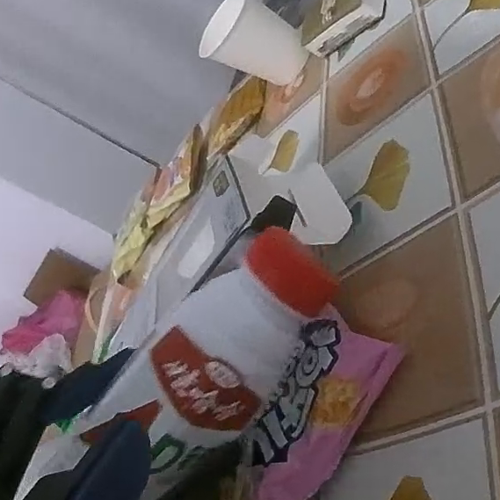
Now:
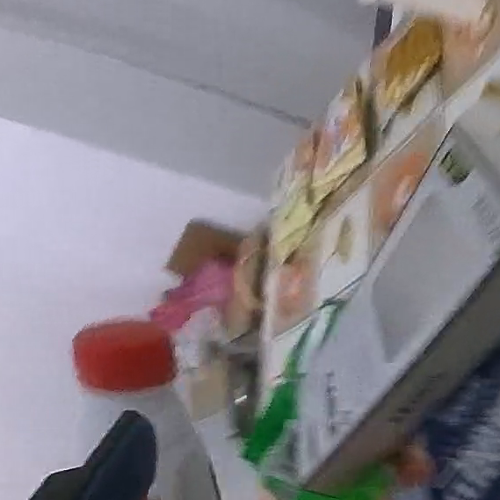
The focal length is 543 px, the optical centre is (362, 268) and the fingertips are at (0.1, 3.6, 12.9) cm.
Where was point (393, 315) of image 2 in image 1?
[164, 293]
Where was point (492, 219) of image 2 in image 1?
[232, 217]
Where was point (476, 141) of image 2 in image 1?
[233, 163]
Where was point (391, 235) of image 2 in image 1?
[177, 239]
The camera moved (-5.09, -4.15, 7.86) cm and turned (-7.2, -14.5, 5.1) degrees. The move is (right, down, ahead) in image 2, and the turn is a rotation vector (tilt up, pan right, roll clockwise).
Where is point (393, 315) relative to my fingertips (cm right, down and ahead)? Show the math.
In image 1: (164, 293)
Lens distortion: too large to triangulate
Depth ~ 25.0 cm
Right of the camera = (x - centre x) * depth / focal length = (393 - 362) * 25.0 / 543 = 1.4 cm
Down from the camera = (y - centre y) * depth / focal length = (315 - 268) * 25.0 / 543 = 2.2 cm
From the fingertips = (right, down, depth) - fingertips = (1.4, 2.2, 25.0) - (0.1, 3.6, 12.9) = (1.3, -1.4, 12.1) cm
Between the fingers? no
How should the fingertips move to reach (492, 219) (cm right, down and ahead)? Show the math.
In image 1: (232, 217)
Lens distortion: small
With the camera's turn undone = (232, 217) rotated by (7.2, 14.5, -5.1) degrees = (364, 155)
Shift in x = 364 - 492 = -128 px
Pixels from centre = 364 - 362 = 2 px
Depth = (focal length * move right - pixels from centre * move ahead) / shift = (543 * (-5.09) - 2 * 7.86) / (-128) = (-2763.87 - 15.72) / (-128) = -2779.59 / (-128) = 21.7 cm
Right of the camera = (x - centre x) * depth / focal length = (492 - 362) * 21.7 / 543 = 5.2 cm
Down from the camera = (y - centre y) * depth / focal length = (219 - 268) * 21.7 / 543 = -2.0 cm
From the fingertips = (right, down, depth) - fingertips = (5.2, -2.0, 21.7) - (0.1, 3.6, 12.9) = (5.1, -5.6, 8.8) cm
Between the fingers? no
